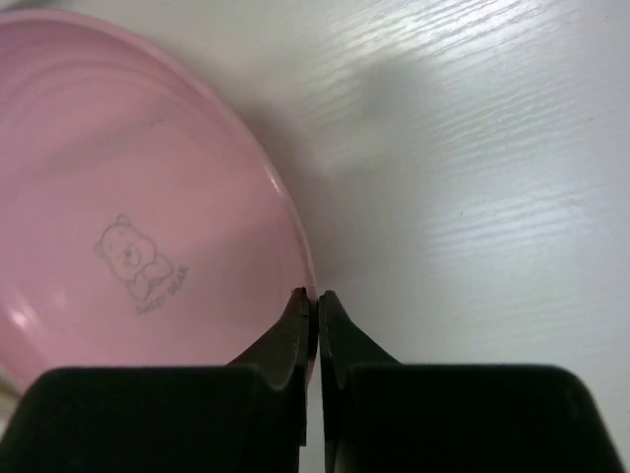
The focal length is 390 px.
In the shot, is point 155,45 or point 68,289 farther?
point 68,289

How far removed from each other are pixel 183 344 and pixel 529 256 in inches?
6.27

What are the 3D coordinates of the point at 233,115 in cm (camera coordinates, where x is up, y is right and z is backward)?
(4.7, -3.3, -14.5)

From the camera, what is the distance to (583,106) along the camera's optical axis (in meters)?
0.133

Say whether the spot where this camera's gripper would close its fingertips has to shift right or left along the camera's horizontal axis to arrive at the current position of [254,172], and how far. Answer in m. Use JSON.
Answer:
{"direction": "left", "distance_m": 0.023}

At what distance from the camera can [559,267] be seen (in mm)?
155

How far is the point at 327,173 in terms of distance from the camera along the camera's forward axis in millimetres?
156

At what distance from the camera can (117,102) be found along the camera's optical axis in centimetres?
15.0

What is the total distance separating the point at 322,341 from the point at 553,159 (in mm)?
111

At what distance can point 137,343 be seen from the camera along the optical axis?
19.3 cm

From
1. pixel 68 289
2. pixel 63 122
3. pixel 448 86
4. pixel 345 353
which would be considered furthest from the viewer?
pixel 68 289

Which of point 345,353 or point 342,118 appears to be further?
point 342,118

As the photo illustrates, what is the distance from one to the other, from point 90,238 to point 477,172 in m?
0.171

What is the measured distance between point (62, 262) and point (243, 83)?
12.5 centimetres

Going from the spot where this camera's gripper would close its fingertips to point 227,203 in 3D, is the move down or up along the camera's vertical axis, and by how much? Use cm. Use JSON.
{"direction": "up", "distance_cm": 3.7}

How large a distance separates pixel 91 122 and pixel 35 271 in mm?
88

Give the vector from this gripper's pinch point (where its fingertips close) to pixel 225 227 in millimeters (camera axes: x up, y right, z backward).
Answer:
(27, -37, -10)

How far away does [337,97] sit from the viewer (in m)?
0.144

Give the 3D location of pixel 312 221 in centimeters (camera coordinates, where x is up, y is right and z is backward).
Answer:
(0.9, -0.4, -16.4)

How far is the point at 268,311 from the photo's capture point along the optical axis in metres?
0.167

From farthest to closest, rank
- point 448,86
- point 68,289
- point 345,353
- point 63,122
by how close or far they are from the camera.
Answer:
point 68,289 > point 63,122 > point 448,86 > point 345,353

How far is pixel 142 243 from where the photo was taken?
0.563ft

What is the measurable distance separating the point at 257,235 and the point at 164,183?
1.73 inches

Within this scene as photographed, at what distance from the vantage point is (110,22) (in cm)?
14.7

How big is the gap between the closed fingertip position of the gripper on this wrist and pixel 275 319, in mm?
28

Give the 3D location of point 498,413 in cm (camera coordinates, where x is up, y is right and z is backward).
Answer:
(-1.4, 1.5, -3.2)

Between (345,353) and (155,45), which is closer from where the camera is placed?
(345,353)
